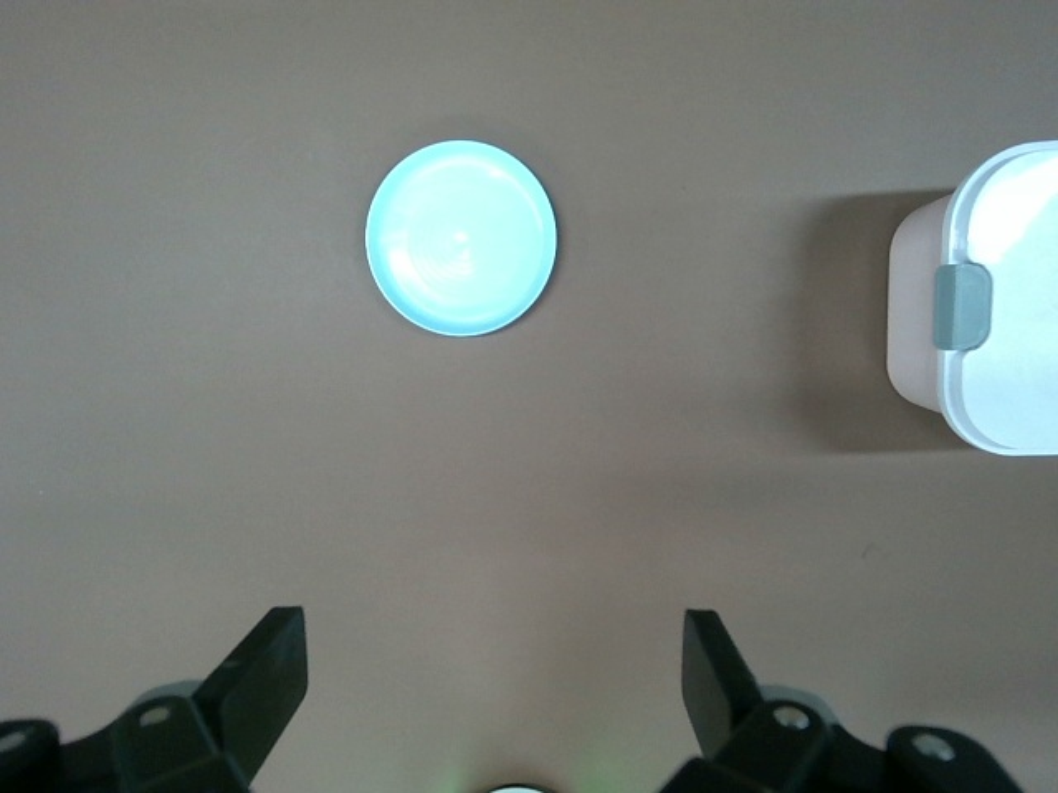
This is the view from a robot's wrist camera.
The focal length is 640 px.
estimated depth of the box - 19.0in
object width the blue plate - 7.3in
depth of the blue plate - 24.8in
